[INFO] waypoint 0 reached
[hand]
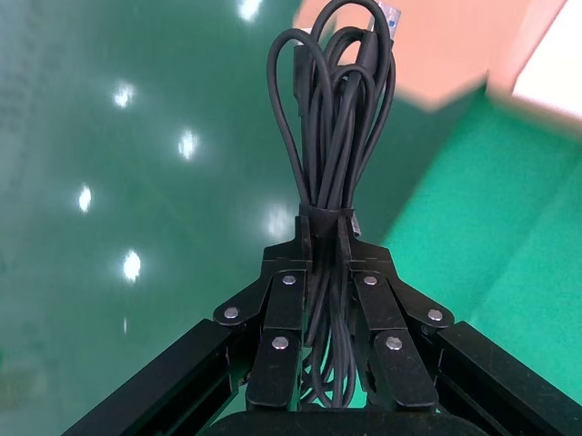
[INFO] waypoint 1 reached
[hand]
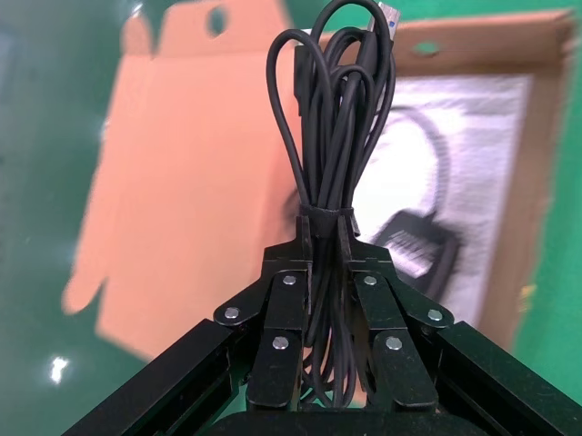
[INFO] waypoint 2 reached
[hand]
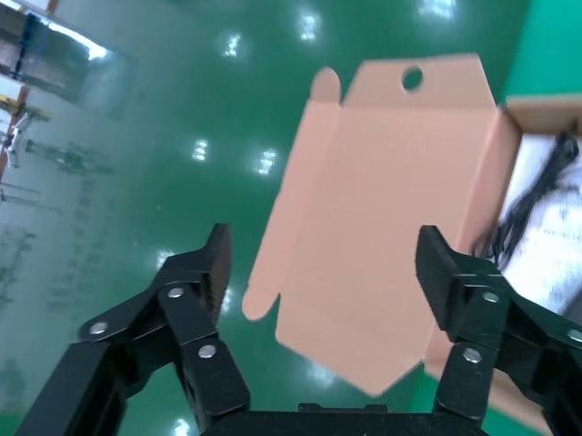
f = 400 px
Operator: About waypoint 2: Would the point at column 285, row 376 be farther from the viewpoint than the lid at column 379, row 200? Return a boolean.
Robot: True
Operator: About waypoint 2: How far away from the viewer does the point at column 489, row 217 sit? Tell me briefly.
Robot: Close to 0.345 meters.
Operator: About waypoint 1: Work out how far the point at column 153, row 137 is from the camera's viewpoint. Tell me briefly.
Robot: 0.394 meters from the camera.
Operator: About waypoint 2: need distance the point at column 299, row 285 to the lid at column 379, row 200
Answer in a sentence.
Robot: I get 0.129 meters.
